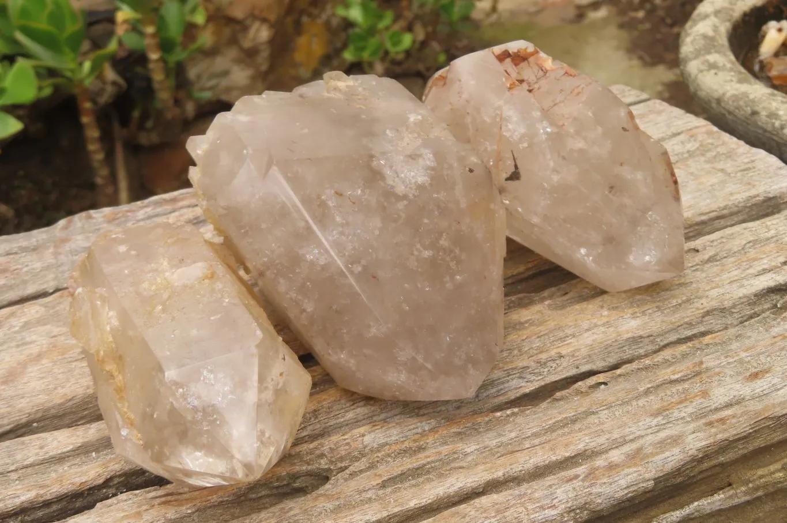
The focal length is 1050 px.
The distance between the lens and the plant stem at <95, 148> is five hundred ninety-eight millimetres.
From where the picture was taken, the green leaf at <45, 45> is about five hundred thirty-two millimetres away.
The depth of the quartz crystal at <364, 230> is three hundred eighty-one millimetres.
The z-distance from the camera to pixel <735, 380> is four hundred three millimetres.
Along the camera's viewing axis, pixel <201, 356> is three hundred sixty-six millimetres out.
